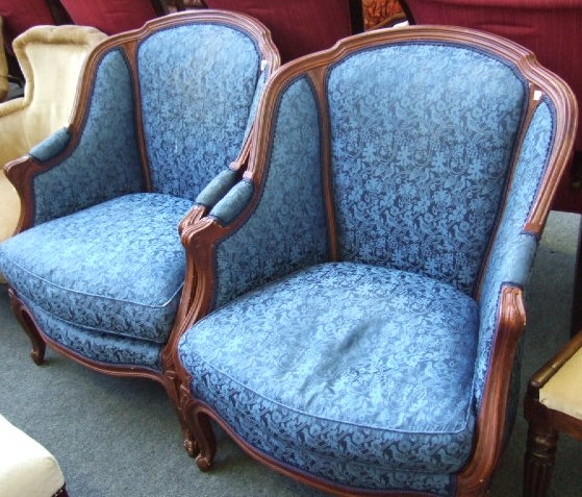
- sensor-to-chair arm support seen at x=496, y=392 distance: 167 cm.
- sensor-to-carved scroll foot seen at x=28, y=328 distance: 252 cm.
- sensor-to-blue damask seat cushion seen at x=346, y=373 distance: 180 cm.
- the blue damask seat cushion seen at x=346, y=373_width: 54 cm.
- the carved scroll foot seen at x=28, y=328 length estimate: 20 cm.
